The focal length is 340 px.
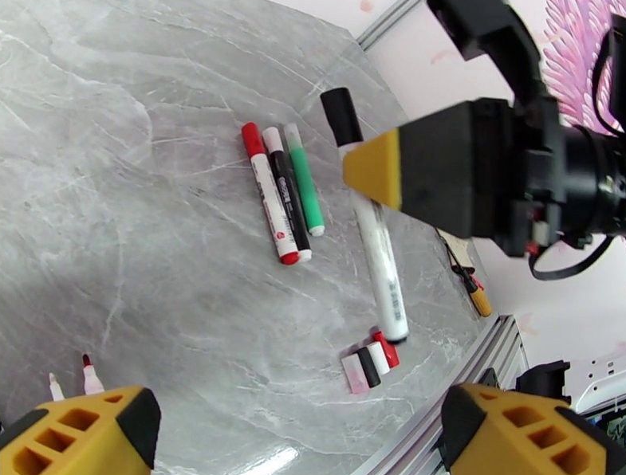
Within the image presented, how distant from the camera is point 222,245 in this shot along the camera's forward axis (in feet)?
0.85

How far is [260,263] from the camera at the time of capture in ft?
0.91

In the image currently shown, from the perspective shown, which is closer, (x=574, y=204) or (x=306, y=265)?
(x=574, y=204)

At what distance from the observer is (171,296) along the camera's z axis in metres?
0.22

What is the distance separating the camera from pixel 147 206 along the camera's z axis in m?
0.23

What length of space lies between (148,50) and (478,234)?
1.184ft

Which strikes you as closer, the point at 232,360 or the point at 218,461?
the point at 218,461

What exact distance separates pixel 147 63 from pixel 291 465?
0.40 metres

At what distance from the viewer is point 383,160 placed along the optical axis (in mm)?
142

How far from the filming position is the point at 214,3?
40.7 centimetres

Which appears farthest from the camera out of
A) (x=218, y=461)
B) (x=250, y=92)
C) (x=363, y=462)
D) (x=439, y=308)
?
(x=439, y=308)

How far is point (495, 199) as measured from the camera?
0.13m

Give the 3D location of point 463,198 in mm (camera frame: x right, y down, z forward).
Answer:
(63, -17, 129)

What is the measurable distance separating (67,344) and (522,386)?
0.46 metres

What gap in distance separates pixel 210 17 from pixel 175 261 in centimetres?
36.9

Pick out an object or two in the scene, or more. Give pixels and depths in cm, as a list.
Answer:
- white pen [380,261]: 16.3 cm

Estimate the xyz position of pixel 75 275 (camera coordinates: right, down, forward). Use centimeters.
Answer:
(-15.6, 2.4, 17.7)

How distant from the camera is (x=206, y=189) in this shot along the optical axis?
0.27 meters
